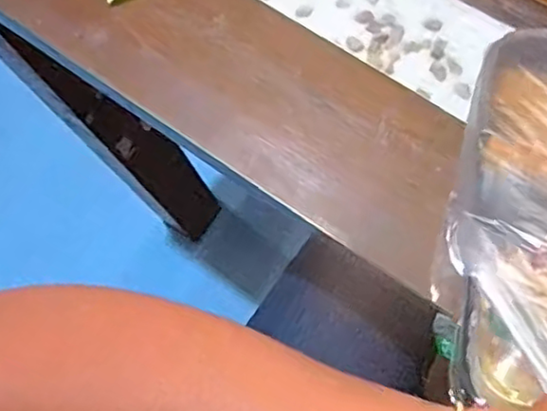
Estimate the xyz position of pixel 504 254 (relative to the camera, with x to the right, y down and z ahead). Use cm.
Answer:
(10.2, 2.2, 28.0)

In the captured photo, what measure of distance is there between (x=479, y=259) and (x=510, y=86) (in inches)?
4.41

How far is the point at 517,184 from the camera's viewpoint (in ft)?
0.996

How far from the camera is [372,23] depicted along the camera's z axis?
19.00 inches

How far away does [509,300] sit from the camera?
26.8 cm

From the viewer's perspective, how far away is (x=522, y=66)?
349 millimetres

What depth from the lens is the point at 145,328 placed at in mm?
254

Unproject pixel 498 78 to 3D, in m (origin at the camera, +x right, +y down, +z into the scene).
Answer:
(0.125, -0.071, 0.351)

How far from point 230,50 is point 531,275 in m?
0.276

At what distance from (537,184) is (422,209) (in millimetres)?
85

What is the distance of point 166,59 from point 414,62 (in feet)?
0.576

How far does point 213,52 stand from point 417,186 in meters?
0.180

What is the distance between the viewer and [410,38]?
47.5 cm

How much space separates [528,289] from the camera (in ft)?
0.877

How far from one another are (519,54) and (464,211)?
0.365 ft

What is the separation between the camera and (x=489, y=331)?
0.889 ft

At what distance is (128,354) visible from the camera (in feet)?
0.815

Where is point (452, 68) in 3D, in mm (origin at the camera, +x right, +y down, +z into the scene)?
(129, -98, 457)
